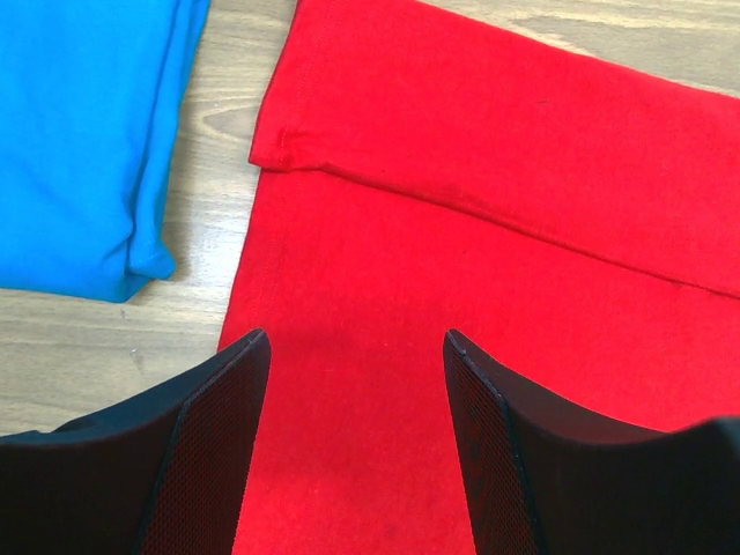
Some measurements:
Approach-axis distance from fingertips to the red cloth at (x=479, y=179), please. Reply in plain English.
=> Estimated 4.7 inches.
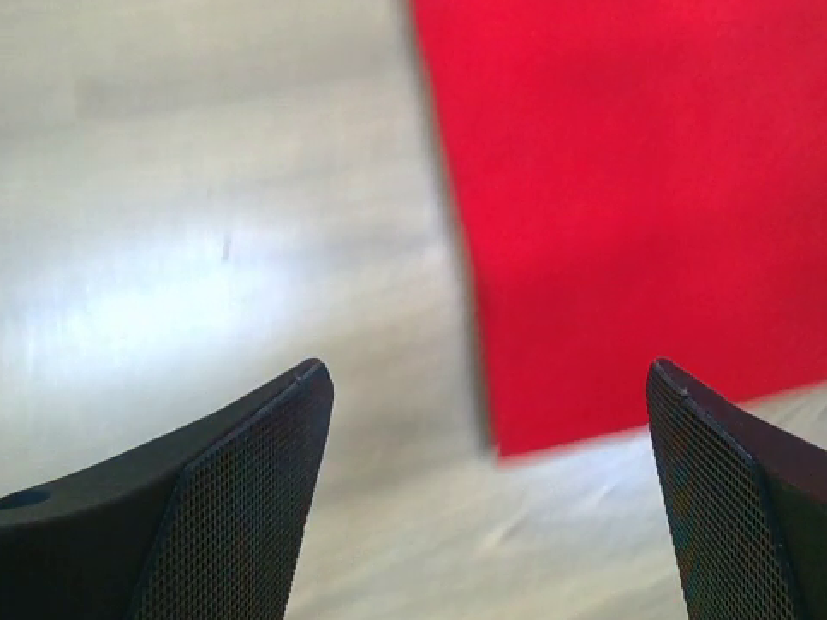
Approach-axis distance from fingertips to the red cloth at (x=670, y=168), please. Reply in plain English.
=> Estimated 5.8 inches.
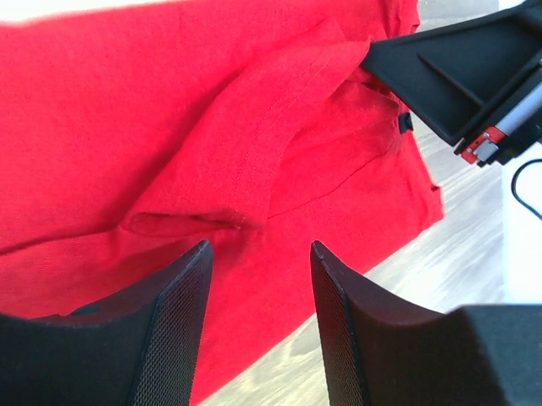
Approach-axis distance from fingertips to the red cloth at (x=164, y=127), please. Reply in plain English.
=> Estimated 2.0 inches.
